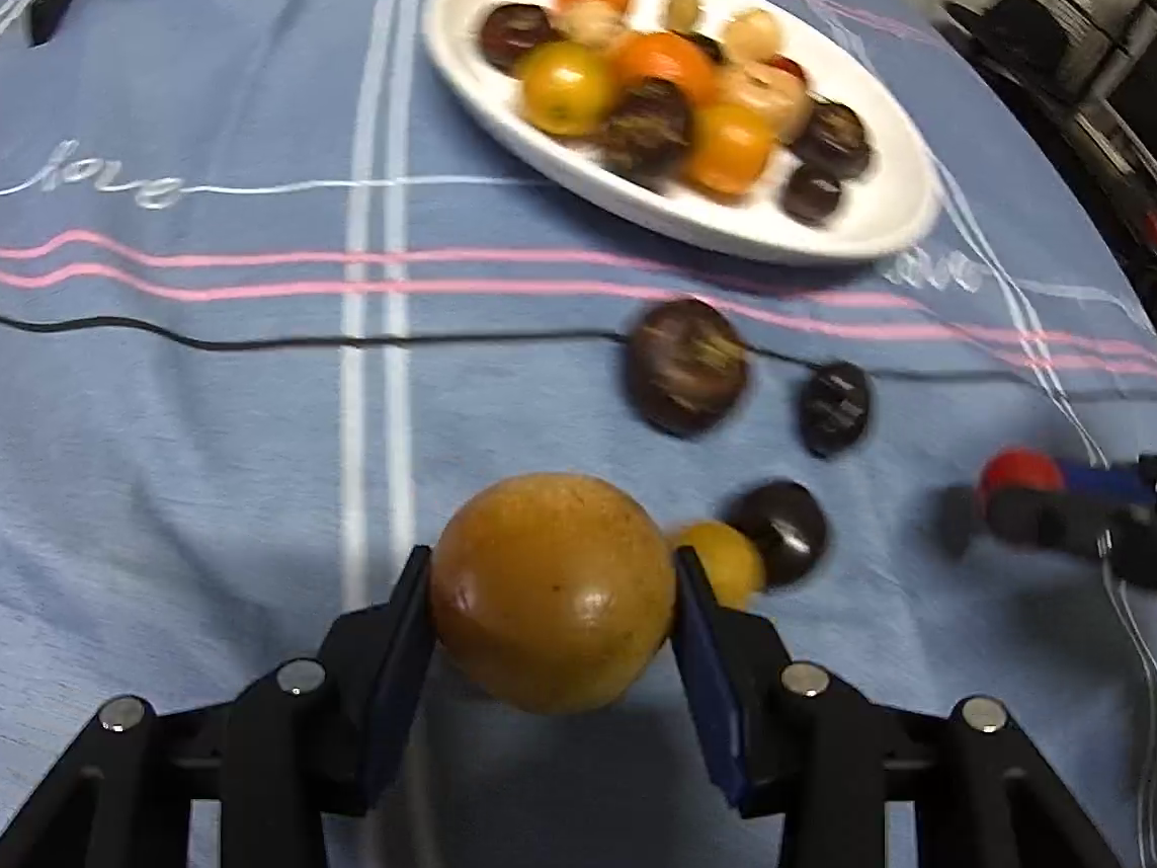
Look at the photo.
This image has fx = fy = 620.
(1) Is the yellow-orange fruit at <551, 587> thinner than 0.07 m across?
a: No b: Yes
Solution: b: Yes
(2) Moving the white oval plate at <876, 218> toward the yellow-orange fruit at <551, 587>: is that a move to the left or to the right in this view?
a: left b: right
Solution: a: left
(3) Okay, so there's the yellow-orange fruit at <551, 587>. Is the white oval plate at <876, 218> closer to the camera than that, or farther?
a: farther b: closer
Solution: a: farther
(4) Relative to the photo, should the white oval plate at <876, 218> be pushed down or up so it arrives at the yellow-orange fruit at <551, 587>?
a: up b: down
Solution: b: down
